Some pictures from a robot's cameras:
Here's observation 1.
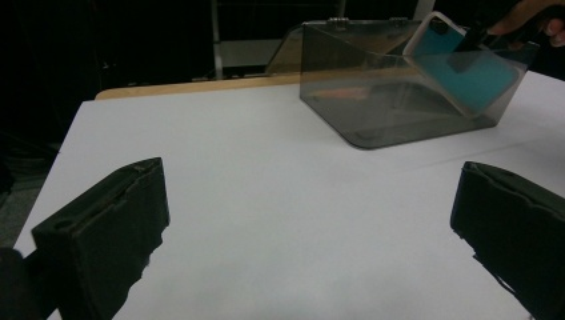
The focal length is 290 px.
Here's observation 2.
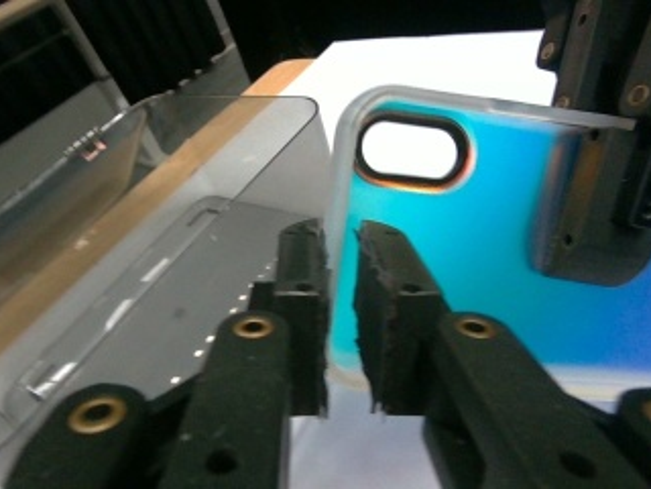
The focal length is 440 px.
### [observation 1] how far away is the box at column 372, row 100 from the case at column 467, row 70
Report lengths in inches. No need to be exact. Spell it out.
four inches

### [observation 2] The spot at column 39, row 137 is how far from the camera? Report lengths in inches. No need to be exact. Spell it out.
fifty-nine inches

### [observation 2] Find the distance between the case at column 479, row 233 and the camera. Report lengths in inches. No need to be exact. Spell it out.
five inches

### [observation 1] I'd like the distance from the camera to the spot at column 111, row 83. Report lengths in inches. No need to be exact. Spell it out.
sixty-two inches

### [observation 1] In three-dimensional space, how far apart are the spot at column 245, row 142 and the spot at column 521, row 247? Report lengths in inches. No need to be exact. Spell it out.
eleven inches

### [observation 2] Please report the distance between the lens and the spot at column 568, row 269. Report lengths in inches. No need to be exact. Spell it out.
five inches

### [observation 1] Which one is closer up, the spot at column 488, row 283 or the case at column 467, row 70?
the spot at column 488, row 283

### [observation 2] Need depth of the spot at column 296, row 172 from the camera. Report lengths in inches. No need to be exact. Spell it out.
nine inches

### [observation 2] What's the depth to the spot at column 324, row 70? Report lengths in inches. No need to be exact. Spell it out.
twenty-one inches

